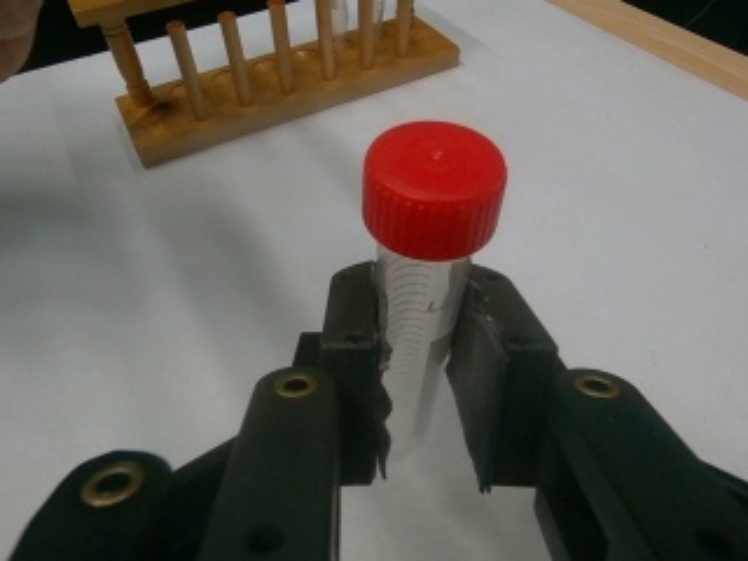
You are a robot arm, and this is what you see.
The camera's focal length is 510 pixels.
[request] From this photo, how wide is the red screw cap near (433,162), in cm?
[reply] Probably around 1.6 centimetres.
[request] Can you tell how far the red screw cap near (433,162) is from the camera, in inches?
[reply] Looks like 2.3 inches.
